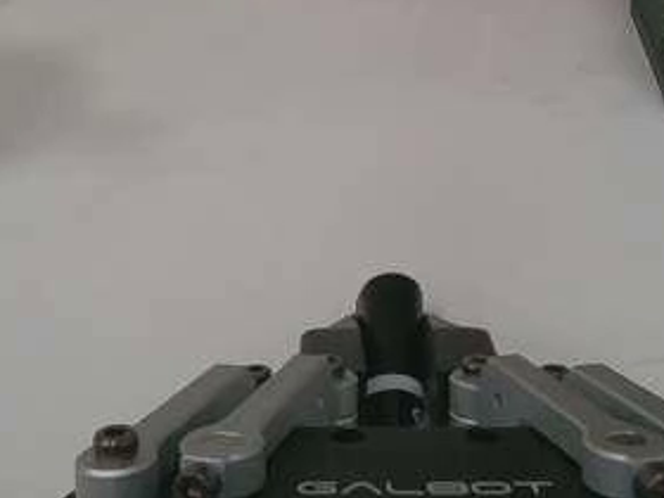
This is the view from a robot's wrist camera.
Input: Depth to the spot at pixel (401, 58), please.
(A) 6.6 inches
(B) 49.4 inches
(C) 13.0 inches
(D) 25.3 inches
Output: C
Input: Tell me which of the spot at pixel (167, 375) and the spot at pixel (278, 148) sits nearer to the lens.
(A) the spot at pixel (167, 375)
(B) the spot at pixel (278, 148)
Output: A
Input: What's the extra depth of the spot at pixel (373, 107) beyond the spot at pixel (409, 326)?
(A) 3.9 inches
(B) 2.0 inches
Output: A
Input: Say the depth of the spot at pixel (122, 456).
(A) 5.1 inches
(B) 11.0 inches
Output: A
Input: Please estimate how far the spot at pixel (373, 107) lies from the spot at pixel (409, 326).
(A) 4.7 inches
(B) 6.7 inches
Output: A
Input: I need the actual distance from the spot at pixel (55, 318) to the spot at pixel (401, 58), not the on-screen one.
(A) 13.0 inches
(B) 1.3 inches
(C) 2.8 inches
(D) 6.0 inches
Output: D
